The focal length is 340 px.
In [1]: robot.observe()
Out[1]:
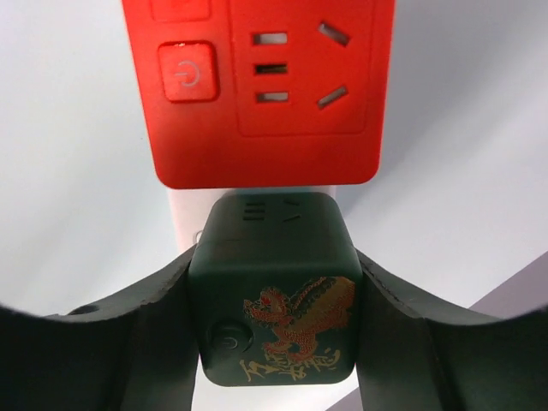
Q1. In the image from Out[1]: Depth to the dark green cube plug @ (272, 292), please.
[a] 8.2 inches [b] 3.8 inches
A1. b

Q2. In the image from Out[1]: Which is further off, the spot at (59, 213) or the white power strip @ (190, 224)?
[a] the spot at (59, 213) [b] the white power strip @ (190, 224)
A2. a

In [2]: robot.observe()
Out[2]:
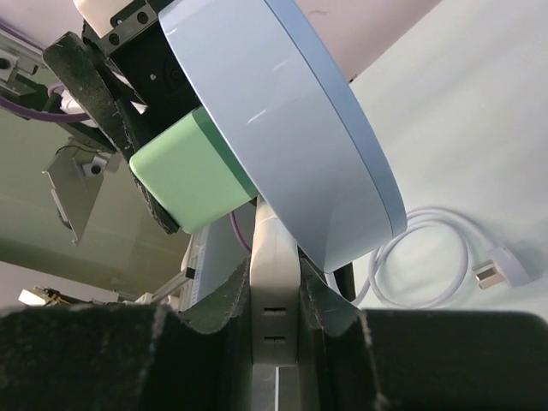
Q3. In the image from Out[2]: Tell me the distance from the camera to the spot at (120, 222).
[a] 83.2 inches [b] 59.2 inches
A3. b

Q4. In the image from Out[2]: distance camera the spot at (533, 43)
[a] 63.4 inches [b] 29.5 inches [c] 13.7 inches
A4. c

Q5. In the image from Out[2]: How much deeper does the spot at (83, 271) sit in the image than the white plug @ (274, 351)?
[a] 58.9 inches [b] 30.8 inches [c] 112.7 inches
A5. a

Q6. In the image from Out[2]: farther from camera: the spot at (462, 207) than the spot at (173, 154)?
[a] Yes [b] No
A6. a

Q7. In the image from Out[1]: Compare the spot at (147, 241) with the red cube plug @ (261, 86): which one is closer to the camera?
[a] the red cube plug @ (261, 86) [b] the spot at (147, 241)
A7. a

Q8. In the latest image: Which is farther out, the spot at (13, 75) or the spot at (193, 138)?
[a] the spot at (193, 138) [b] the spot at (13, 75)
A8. b

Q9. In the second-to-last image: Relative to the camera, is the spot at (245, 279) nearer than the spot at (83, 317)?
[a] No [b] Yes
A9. a

